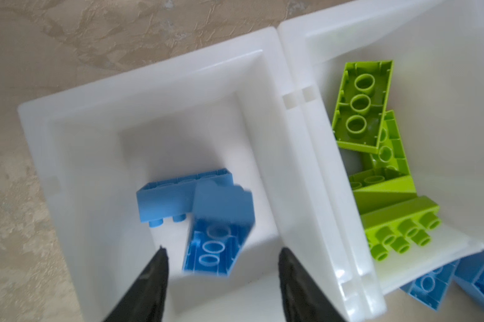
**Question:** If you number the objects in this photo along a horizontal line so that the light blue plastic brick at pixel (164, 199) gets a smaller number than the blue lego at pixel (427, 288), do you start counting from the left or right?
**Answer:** left

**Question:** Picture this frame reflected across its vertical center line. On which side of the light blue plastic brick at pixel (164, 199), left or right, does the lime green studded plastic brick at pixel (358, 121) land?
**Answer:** left

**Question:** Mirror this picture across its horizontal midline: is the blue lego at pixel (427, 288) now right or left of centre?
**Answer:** right

